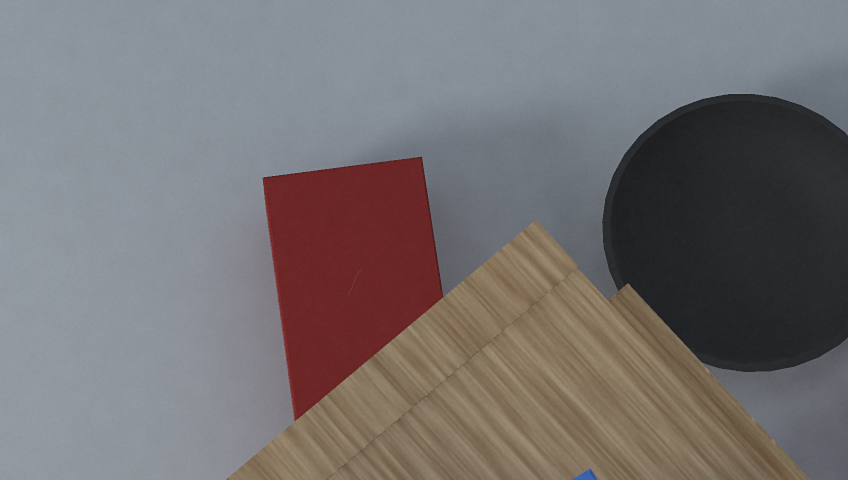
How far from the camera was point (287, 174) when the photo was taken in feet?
3.728

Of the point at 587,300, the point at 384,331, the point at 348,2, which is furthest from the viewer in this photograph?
the point at 348,2

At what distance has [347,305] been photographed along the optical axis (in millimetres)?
1120

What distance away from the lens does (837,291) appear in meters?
1.158

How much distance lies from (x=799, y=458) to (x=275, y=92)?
255 mm

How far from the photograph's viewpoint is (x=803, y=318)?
1157 millimetres

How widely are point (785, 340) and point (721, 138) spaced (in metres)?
0.086

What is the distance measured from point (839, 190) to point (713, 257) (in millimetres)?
57

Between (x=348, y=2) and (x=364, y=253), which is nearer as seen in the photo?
(x=364, y=253)

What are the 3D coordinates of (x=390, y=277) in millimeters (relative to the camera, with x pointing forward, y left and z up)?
(1124, 13, -14)

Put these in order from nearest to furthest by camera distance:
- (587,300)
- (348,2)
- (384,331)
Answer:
(587,300) → (384,331) → (348,2)

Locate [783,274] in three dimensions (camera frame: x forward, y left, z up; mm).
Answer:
(1166, -142, -14)

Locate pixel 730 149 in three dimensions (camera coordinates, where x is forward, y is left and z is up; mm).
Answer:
(1176, -122, 36)

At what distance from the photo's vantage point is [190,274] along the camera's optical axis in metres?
1.165

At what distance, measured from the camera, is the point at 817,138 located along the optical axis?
1166mm

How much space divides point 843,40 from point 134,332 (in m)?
0.311

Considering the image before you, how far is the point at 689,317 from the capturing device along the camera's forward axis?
1157mm

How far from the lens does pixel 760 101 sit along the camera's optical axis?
3.811 ft

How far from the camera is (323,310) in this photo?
1120 mm

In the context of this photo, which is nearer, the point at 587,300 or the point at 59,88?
the point at 587,300

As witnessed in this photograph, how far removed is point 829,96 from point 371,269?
20.8 cm

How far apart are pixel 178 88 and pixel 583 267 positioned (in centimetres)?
17.8

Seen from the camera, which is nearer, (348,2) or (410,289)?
(410,289)
